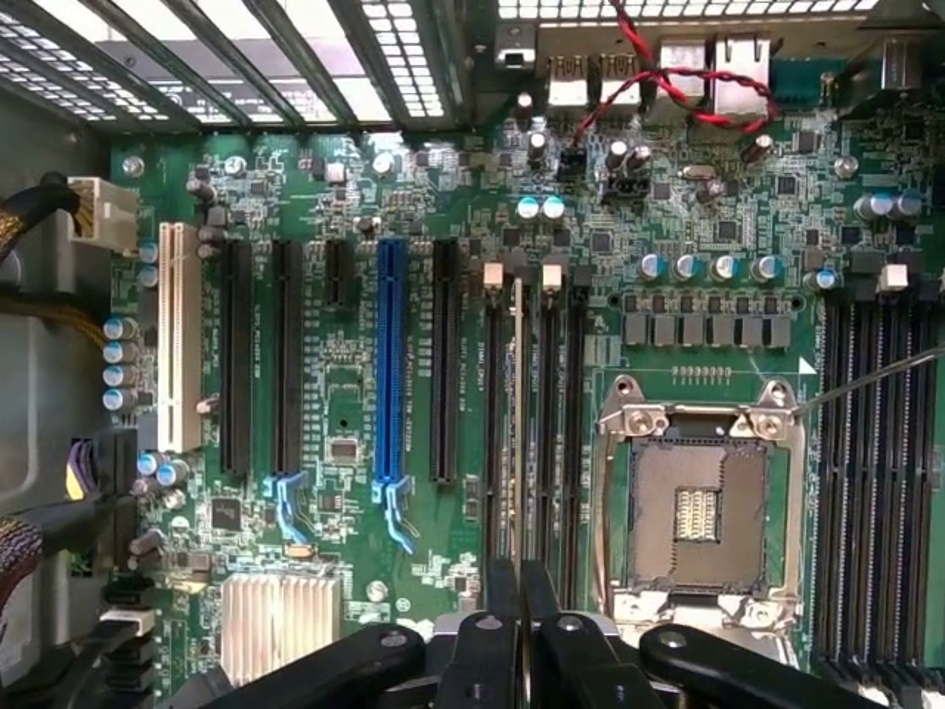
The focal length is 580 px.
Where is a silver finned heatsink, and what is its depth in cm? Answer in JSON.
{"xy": [279, 622], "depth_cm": 22.3}
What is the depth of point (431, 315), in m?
0.223
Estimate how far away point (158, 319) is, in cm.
22.6
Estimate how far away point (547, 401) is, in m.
0.219
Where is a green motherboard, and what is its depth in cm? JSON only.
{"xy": [355, 429], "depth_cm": 22.6}
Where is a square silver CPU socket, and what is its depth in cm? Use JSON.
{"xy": [693, 511], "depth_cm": 21.7}
